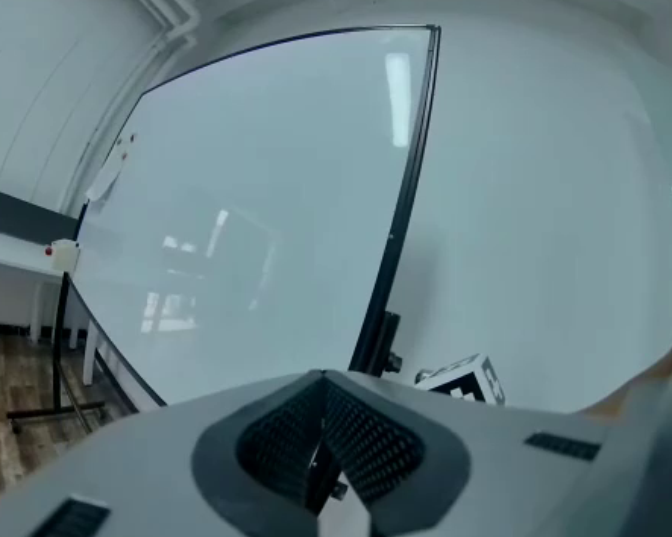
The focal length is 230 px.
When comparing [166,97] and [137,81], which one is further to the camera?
[137,81]

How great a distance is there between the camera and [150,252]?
1.350 feet

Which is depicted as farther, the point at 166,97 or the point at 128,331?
the point at 166,97

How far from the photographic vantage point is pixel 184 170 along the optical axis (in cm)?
42.2

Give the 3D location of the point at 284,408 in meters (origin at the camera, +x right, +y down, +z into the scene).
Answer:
(-0.019, 0.054, 0.079)

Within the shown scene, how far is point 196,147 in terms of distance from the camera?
423 mm

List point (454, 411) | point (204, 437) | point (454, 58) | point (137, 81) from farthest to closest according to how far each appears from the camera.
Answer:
point (137, 81) > point (454, 58) > point (454, 411) > point (204, 437)

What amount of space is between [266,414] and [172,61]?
2585 millimetres

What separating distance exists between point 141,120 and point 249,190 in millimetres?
693

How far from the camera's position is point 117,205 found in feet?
1.634

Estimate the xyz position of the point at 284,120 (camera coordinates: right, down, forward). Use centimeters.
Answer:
(-9.1, -27.1, 36.4)

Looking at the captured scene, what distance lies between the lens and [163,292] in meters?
0.384

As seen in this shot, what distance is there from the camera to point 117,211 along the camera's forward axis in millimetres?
492

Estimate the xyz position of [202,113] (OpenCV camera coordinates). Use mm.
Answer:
(-328, -387, 444)

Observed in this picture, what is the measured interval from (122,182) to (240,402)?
83.2 centimetres

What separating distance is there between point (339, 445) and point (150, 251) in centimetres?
53.2

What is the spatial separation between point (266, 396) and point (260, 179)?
1.159ft

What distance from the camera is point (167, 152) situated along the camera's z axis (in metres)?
0.459

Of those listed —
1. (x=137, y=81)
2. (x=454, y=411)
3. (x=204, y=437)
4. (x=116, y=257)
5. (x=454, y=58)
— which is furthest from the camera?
(x=137, y=81)

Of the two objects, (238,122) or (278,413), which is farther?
(238,122)

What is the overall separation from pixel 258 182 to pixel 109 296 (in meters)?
0.525

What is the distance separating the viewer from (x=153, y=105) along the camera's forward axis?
21.64 inches

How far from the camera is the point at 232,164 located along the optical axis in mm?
380
